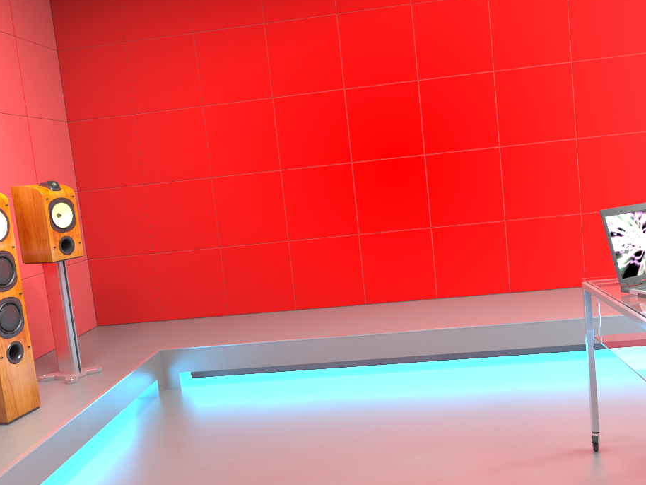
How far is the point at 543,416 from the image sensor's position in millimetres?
2850

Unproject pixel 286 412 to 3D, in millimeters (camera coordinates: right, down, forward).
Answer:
(-187, 874, 3234)

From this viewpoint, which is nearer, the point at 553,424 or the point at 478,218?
the point at 553,424

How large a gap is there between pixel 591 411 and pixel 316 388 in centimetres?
155

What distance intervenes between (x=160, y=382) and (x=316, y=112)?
2.03 metres

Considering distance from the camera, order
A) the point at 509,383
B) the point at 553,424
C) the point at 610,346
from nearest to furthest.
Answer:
1. the point at 610,346
2. the point at 553,424
3. the point at 509,383

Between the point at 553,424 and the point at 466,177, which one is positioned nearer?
the point at 553,424

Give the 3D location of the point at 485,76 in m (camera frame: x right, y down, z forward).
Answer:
(1.08, -1.11, 4.14)

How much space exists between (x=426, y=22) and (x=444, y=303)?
188 centimetres

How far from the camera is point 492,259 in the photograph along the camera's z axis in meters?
4.28

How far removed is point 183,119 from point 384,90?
4.66 ft

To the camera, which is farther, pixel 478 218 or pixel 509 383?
pixel 478 218

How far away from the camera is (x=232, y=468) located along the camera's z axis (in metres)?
2.67

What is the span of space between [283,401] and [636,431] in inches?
67.4

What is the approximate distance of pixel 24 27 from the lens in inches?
160

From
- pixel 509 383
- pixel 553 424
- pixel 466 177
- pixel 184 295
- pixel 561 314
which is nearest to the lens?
pixel 553 424

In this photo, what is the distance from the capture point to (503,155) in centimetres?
419

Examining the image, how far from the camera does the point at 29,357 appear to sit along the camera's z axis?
2907 mm

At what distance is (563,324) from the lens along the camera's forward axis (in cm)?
349

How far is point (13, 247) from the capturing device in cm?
285

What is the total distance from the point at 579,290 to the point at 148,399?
2.83 m

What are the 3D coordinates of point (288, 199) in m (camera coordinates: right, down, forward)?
(-0.24, -0.30, 4.39)

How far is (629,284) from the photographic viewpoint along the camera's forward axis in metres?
2.11
